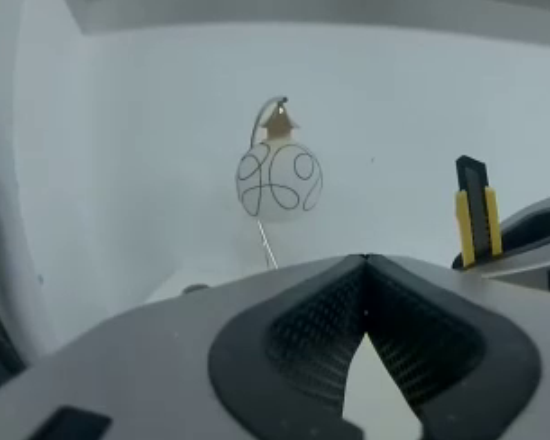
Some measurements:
What's the distance to the knife near (469, 210) from the camera position? A rough figure will do. -> 14 centimetres
Which one is closer to the lens, the point at (258, 251) or the point at (348, 67), in this image? -> The point at (348, 67)
The point at (181, 168) — depth? A rough figure will do. -> 64 centimetres
Depth reading at the point at (532, 249)? A rough figure will do. -> 12 centimetres
What is the depth value of the point at (426, 159)? A rough figure will do. -> 50 centimetres
Taking 20 centimetres as the threshold, is the point at (394, 6) beyond it from the camera? (Y/N) -> Y
